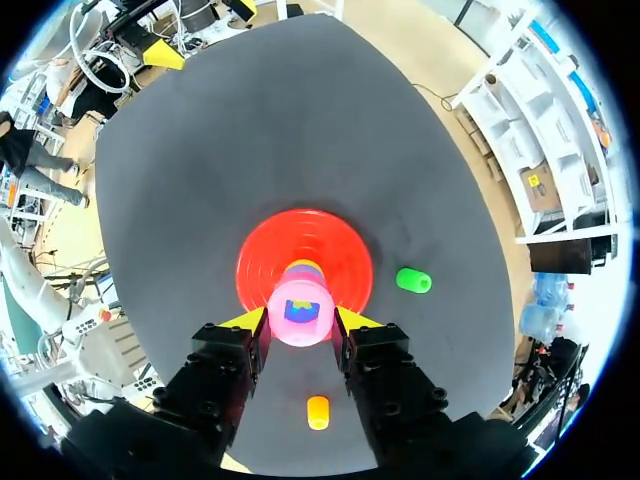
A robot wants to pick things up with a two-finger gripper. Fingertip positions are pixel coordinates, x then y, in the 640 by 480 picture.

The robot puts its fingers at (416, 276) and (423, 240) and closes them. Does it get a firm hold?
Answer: No

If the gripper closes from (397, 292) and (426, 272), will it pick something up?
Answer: Yes

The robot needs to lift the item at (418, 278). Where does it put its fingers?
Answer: [[405, 296], [416, 261]]

